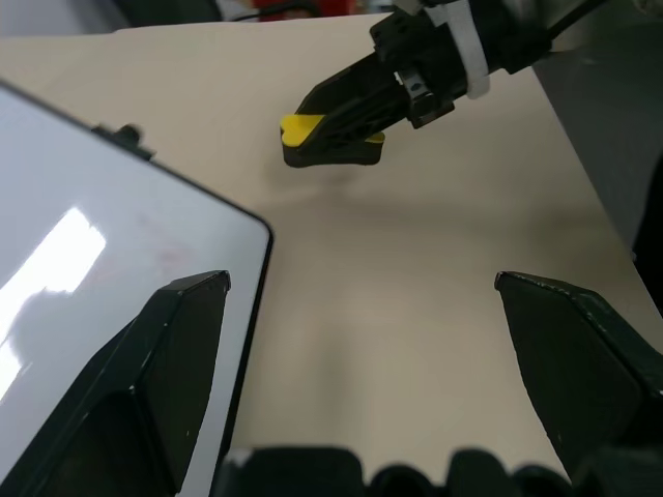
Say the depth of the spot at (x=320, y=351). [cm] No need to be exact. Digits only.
22
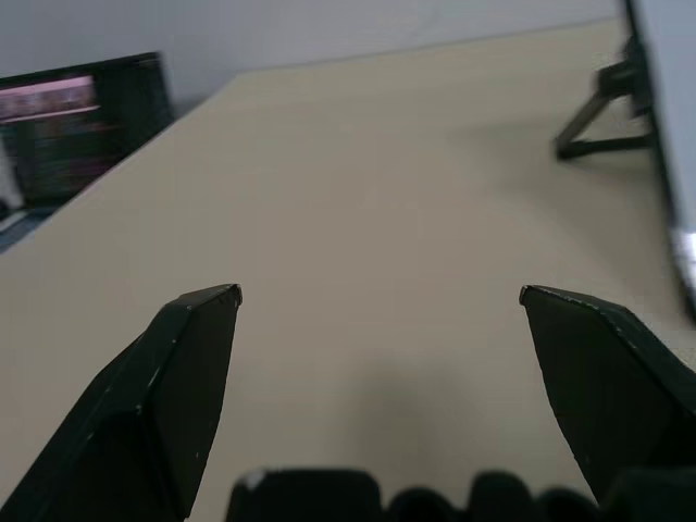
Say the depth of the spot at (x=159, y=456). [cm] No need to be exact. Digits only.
6
